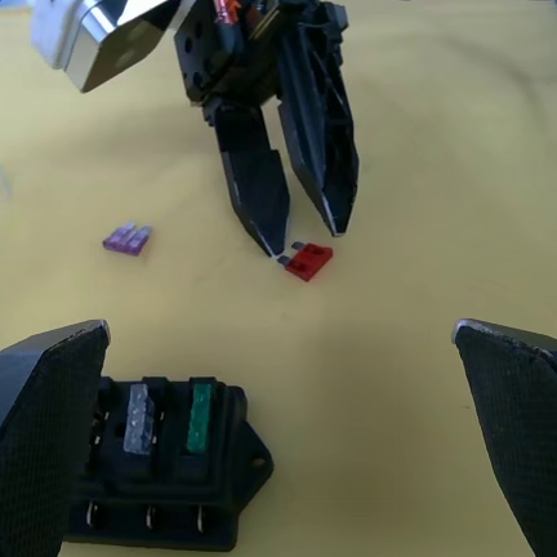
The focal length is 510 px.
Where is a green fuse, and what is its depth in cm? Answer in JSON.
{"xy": [197, 417], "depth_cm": 13.7}
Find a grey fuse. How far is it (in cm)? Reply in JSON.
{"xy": [142, 417], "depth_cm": 14.1}
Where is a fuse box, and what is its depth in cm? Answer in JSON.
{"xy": [163, 460], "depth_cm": 14.0}
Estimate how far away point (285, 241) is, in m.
0.226
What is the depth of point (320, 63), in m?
0.188
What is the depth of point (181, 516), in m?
0.146
